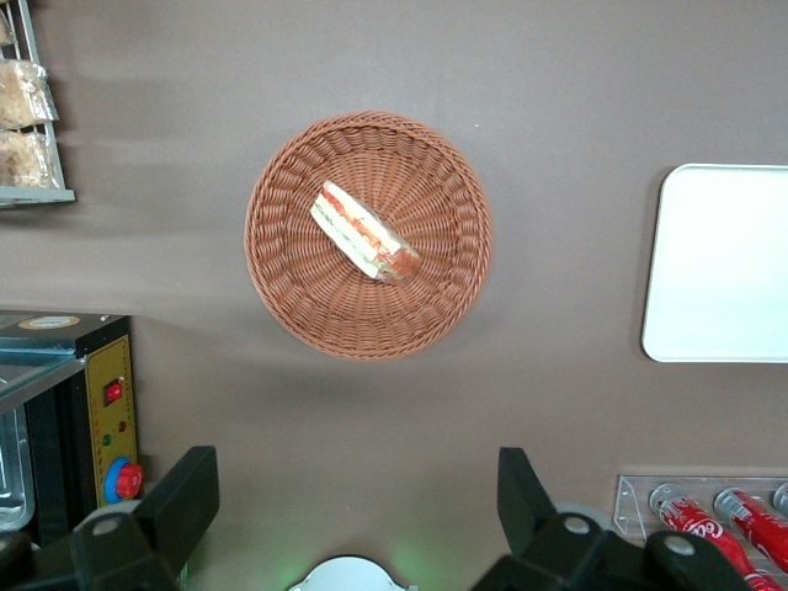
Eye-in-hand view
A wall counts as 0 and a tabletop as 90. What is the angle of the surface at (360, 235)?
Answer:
45 deg
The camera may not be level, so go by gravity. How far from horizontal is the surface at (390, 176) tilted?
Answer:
1 deg
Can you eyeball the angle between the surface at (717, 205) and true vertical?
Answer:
89 deg
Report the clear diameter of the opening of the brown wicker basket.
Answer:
275 mm
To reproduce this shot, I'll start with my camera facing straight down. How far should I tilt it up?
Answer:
11 deg
